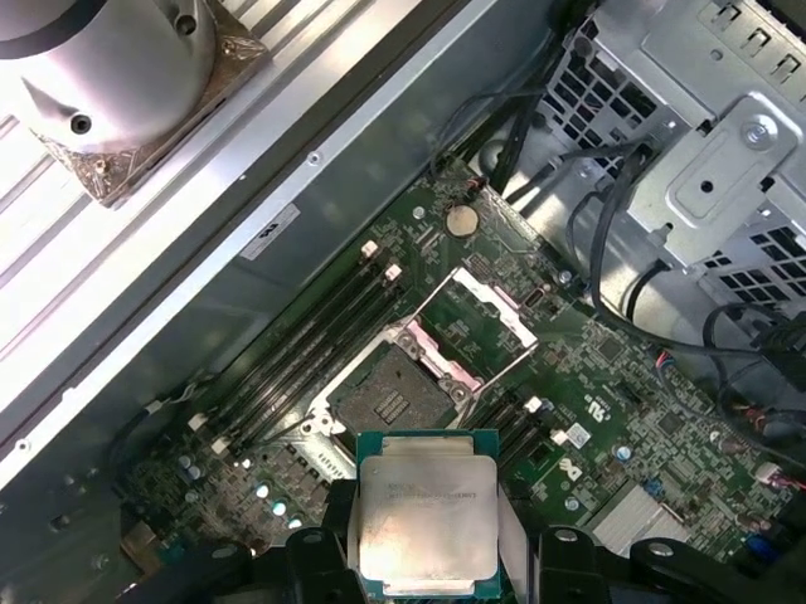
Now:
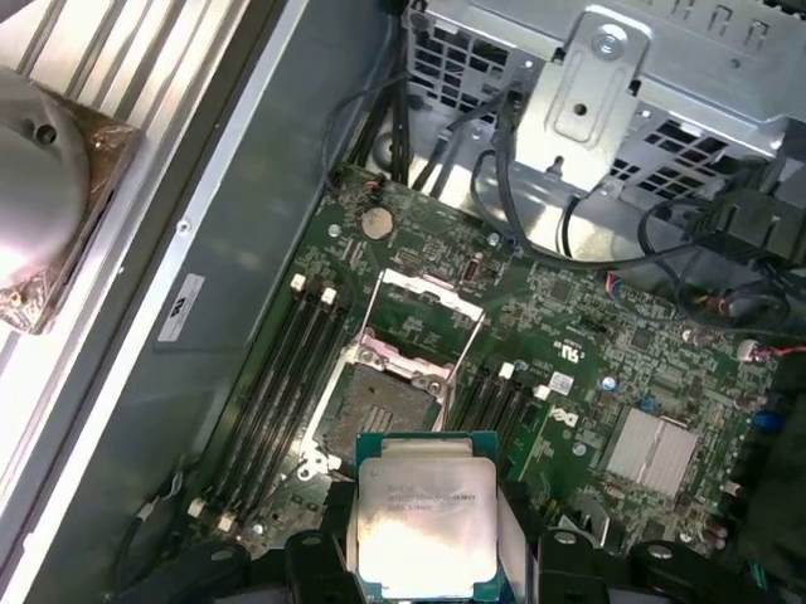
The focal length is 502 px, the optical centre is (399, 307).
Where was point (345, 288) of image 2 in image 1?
[409, 271]
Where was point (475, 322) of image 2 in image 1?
[524, 348]
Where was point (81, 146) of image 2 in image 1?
[211, 47]
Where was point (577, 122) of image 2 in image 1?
[699, 197]
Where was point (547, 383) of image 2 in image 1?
[565, 430]
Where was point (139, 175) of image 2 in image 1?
[253, 93]
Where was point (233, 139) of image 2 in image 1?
[390, 94]
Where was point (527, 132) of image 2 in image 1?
[647, 189]
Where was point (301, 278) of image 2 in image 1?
[373, 246]
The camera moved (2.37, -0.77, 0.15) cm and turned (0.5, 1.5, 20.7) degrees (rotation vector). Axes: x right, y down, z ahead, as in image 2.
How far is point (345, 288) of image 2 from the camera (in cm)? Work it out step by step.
In image 1: (409, 271)
Lens distortion: small
Corrected for the turn = (409, 271) rotated by (-0.5, -1.5, -20.7) degrees = (384, 276)
Disparity in x = 384 - 345 = 39 px
Pixels from centre = 384 - 399 = -15 px
Depth = (focal length · move right - pixels from centre · move ahead) / disparity = (502 · 2.37 - (-15) · 0.15) / 39 = (1189.74 - (-2.25)) / 39 = 1191.99 / 39 = 30.6 cm
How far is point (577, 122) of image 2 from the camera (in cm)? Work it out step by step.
In image 1: (699, 197)
Lens distortion: small
Corrected for the turn = (699, 197) rotated by (-0.5, -1.5, -20.7) degrees = (625, 108)
Disparity in x = 625 - 577 = 48 px
Pixels from centre = 625 - 399 = 226 px
Depth = (focal length · move right - pixels from centre · move ahead) / disparity = (502 · 2.37 - 226 · 0.15) / 48 = (1189.74 - 33.9) / 48 = 1155.84 / 48 = 24.1 cm
